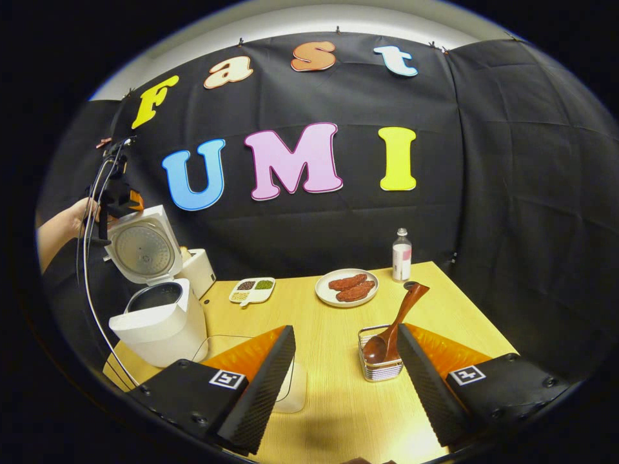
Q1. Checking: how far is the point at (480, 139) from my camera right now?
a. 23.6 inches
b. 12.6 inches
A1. a. 23.6 inches

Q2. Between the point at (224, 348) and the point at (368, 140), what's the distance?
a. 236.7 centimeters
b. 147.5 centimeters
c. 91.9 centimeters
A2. c. 91.9 centimeters

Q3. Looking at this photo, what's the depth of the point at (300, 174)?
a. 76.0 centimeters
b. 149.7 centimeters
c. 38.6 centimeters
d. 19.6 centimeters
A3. a. 76.0 centimeters

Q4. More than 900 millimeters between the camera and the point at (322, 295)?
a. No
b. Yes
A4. a. No

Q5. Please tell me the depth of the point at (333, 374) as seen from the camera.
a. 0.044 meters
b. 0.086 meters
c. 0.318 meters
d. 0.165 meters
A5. c. 0.318 meters

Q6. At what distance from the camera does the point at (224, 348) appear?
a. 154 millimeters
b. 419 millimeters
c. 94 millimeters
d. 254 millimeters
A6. b. 419 millimeters

